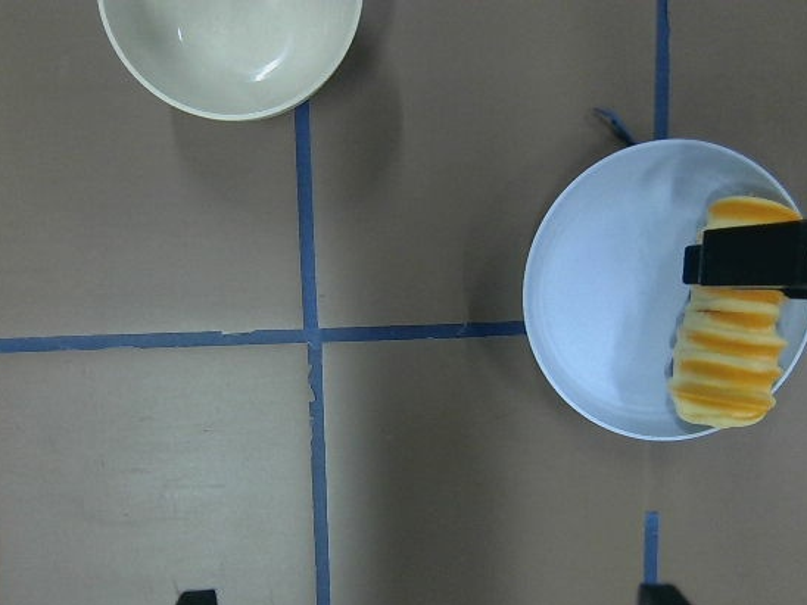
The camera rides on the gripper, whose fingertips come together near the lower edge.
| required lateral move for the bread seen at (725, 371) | right |
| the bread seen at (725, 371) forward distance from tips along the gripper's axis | 0.280 m |
